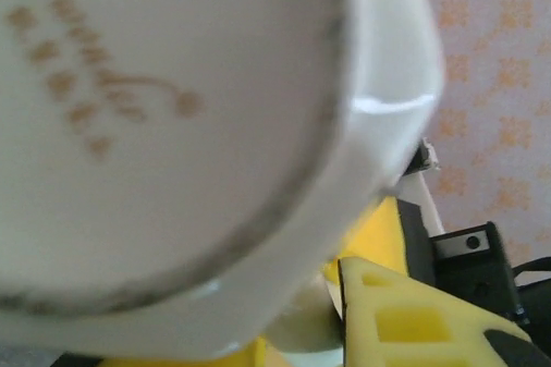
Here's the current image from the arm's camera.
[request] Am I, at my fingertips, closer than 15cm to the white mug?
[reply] yep
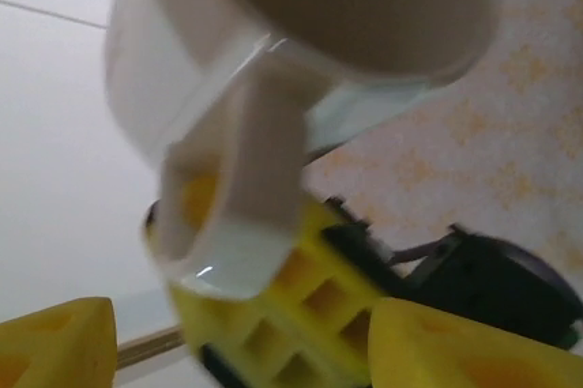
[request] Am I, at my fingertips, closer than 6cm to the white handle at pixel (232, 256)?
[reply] yep
